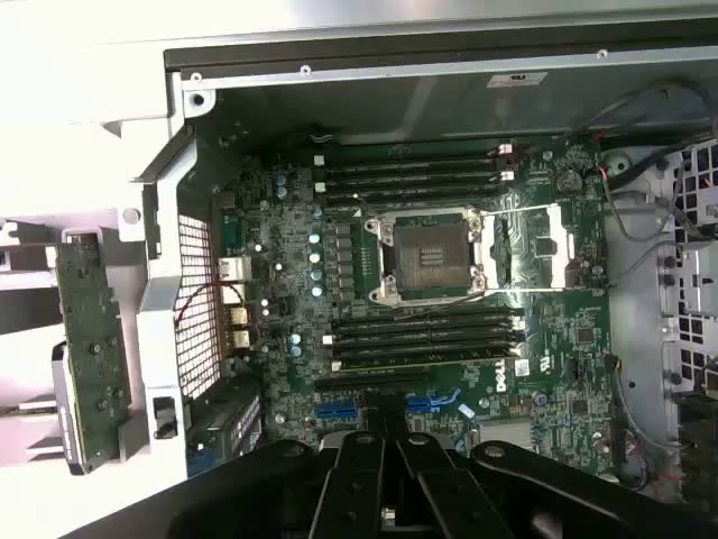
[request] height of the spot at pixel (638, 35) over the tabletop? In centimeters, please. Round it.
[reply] 0
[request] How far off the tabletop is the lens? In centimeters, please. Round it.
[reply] 20
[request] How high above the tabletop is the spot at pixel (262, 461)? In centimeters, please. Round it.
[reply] 11
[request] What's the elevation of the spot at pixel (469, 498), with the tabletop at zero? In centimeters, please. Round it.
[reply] 12
